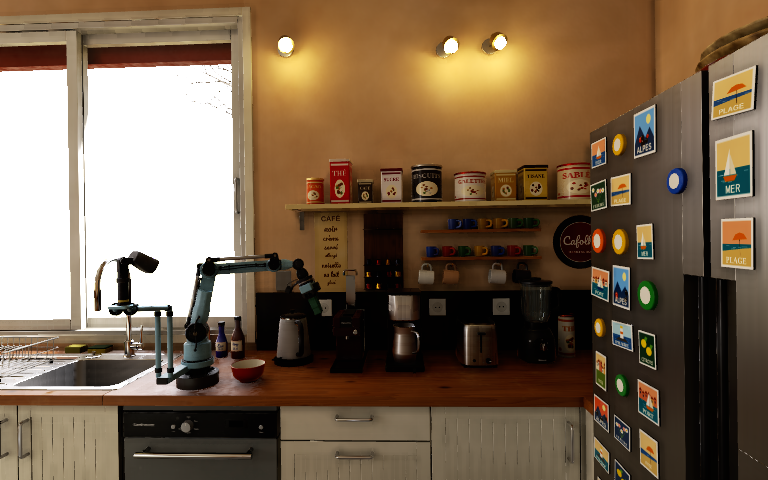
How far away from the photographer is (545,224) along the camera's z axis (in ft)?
6.895

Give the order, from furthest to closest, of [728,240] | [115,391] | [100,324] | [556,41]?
[100,324] > [556,41] > [115,391] > [728,240]

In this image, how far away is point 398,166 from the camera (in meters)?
2.132

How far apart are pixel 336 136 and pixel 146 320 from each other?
4.675 ft

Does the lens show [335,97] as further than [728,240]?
Yes

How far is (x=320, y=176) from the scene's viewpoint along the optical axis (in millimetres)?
2149

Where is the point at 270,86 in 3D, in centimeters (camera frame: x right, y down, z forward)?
(-58.9, -79.6, 215.9)

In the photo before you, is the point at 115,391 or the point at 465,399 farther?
the point at 115,391

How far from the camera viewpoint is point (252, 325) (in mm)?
2155

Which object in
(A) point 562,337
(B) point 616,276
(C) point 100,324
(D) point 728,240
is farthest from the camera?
(C) point 100,324

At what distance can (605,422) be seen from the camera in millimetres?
1017

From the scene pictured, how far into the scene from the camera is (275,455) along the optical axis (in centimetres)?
156.2

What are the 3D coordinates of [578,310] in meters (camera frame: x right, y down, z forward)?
(0.974, 0.353, 2.084)

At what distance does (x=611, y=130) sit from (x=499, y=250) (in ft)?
3.651

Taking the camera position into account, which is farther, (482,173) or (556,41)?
(556,41)

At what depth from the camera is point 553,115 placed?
2.098 meters

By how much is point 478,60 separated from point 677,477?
190.9cm

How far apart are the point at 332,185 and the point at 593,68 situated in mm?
1433

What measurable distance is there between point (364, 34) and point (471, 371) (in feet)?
5.649

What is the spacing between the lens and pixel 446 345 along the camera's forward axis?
2.113 meters

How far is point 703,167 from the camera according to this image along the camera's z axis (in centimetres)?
68.5

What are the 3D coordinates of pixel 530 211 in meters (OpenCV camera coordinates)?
(0.741, -0.144, 2.104)

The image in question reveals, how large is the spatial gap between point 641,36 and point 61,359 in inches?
129.64
